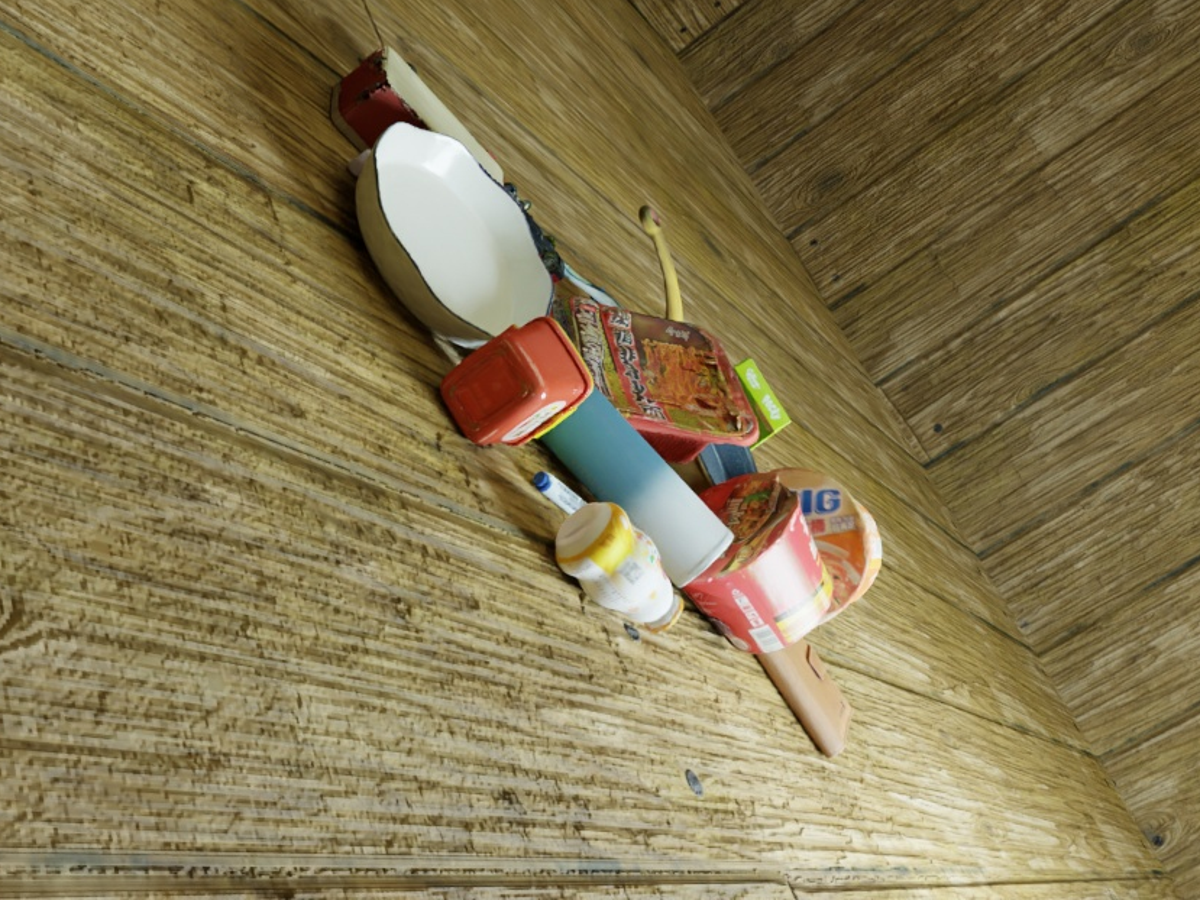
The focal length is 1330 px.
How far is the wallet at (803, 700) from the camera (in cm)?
127.4
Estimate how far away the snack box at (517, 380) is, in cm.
98.6
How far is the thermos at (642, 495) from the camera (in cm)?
108.1
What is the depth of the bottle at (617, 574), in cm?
98.7
